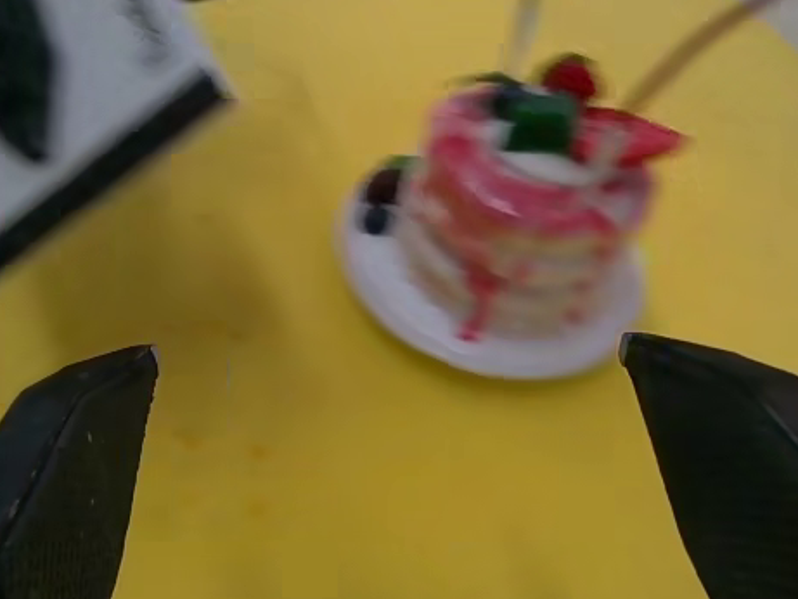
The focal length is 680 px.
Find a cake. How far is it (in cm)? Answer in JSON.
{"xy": [513, 239], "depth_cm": 21.7}
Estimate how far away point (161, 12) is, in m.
0.173
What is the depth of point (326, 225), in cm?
28.6
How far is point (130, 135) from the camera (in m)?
0.170
